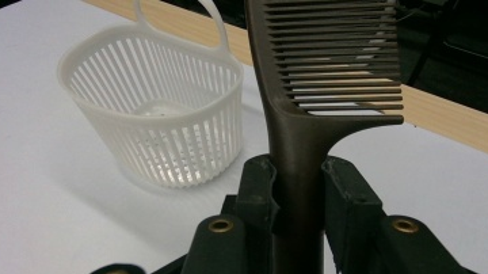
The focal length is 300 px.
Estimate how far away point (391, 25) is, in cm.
8.4
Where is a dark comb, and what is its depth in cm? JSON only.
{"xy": [326, 50], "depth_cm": 8.4}
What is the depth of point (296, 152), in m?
0.082
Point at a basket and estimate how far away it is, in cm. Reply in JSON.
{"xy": [151, 84], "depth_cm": 29.4}
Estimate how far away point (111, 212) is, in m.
0.249
